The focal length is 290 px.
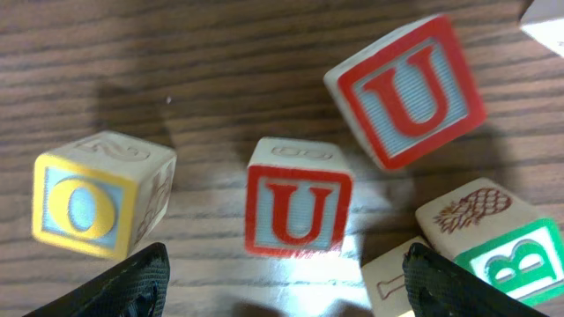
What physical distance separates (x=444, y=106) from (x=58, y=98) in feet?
0.424

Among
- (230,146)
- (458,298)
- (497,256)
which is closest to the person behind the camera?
(458,298)

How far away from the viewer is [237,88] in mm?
103

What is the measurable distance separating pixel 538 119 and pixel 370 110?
2.99 inches

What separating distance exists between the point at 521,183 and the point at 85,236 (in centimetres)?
15.5

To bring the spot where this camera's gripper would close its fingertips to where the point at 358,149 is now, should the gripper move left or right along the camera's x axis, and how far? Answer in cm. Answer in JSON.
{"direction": "right", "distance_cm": 2.9}

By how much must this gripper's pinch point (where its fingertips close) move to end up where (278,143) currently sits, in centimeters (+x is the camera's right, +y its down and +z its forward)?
(-0.1, -3.9, 0.5)

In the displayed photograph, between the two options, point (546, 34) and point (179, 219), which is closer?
point (546, 34)

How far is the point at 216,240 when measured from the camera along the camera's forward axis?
0.121 meters

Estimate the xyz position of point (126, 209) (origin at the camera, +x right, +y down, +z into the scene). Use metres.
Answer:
(-0.046, 0.015, 0.083)

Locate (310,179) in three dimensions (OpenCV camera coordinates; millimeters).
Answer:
(7, 6, 80)

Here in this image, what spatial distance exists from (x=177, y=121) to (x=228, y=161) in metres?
0.024

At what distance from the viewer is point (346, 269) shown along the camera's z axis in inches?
4.91

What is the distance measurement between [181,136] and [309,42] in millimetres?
58

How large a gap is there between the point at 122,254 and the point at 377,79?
8.9 cm

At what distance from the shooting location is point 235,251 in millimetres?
123

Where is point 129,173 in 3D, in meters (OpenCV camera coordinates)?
(-0.046, 0.004, 0.085)

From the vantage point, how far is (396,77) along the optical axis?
0.071 metres

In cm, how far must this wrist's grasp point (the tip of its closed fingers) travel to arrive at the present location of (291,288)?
4.1

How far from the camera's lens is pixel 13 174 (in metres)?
0.116

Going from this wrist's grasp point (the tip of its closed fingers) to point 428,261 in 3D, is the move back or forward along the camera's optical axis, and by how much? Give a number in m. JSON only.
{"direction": "back", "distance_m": 0.017}

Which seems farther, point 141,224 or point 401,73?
point 141,224

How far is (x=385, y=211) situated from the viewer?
0.379 feet

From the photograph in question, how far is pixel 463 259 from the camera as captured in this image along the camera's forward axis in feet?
0.285

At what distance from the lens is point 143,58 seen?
101 millimetres

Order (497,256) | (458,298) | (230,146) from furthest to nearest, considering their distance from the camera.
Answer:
1. (230,146)
2. (497,256)
3. (458,298)
